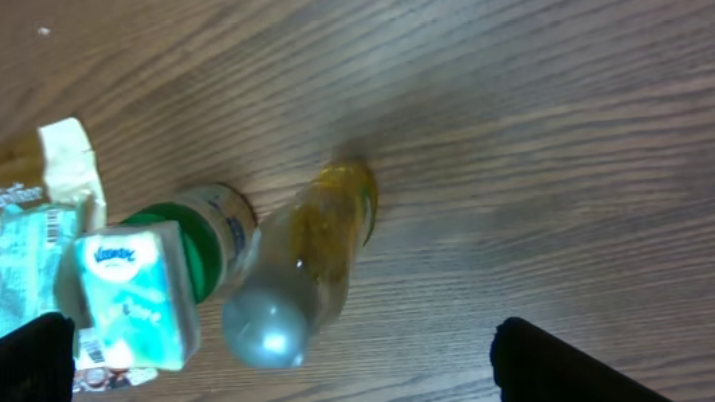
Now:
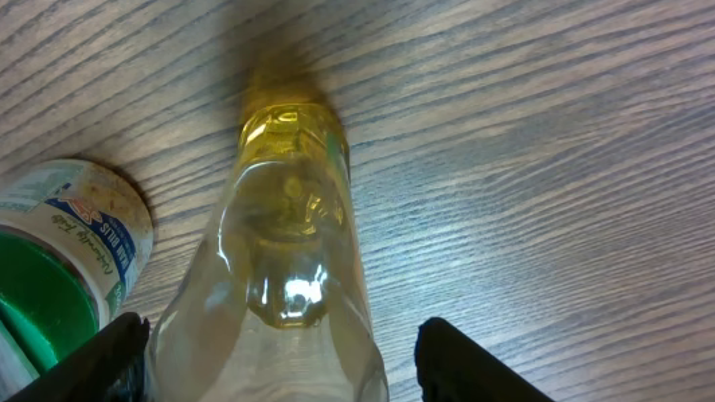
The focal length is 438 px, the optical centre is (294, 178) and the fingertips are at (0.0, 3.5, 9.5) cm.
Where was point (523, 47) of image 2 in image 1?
[504, 158]
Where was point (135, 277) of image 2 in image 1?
[241, 258]
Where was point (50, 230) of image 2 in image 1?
[209, 215]
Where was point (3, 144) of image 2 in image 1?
[180, 171]
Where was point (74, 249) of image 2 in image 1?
[219, 228]
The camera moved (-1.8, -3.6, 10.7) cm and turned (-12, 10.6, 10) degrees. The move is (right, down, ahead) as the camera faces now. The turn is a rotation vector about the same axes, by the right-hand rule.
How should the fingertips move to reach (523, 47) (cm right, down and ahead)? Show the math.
Match in image 1: (504, 158)
Lens distortion: small
Corrected for the turn = (504, 158) rotated by (12, -10.6, -10) degrees = (403, 40)
Disparity in x = 403 − 523 = -120 px
Pixels from centre = 403 − 294 = 109 px
Depth = (focal length × move right − pixels from centre × move ahead) / disparity = (438 × (-1.8) − 109 × 10.7) / (-120) = (-788.4 − 1166.3) / (-120) = -1954.7 / (-120) = 16.3 cm
Right of the camera = (x − centre x) × depth / focal length = (523 − 294) × 16.3 / 438 = 8.5 cm
Down from the camera = (y − centre y) × depth / focal length = (47 − 178) × 16.3 / 438 = -4.9 cm
Offset = (right, down, depth) − fingertips = (8.5, -4.9, 16.3) − (0.0, 3.5, 9.5) = (8.5, -8.4, 6.8) cm
Would closing now pinch that exact spot? no
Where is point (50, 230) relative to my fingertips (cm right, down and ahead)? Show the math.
Match in image 1: (209, 215)
Lens distortion: small
Corrected for the turn = (209, 215) rotated by (12, -10.6, -10) degrees = (121, 145)
Disparity in y = 145 − 230 = -85 px
Pixels from centre = 145 − 178 = -33 px
Depth = (focal length × move down − pixels from centre × move ahead) / disparity = (438 × (-3.6) − (-33) × 10.7) / (-85) = (-1576.8 − (-353.1)) / (-85) = -1223.7 / (-85) = 14.4 cm
Right of the camera = (x − centre x) × depth / focal length = (50 − 294) × 14.4 / 438 = -8.0 cm
Down from the camera = (y − centre y) × depth / focal length = (230 − 178) × 14.4 / 438 = 1.7 cm
Offset = (right, down, depth) − fingertips = (-8.0, 1.7, 14.4) − (0.0, 3.5, 9.5) = (-8.0, -1.8, 4.9) cm
Would closing now pinch that exact spot? no
